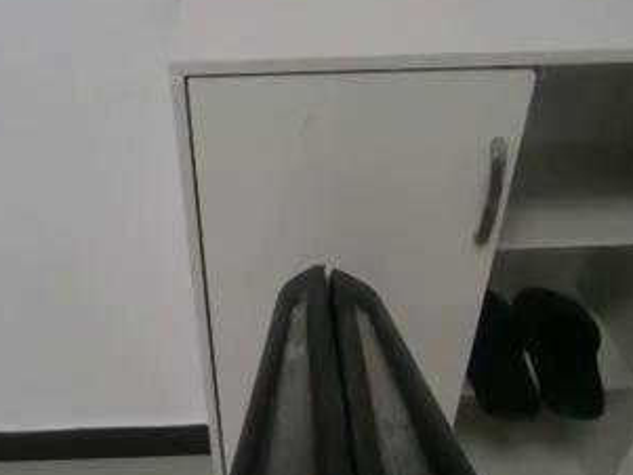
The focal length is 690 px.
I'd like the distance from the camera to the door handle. The estimated depth of the door handle from the camera is 58.2 cm.
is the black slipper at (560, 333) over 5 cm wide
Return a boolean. True
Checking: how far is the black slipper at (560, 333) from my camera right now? The camera is separated from the black slipper at (560, 333) by 95.3 cm.
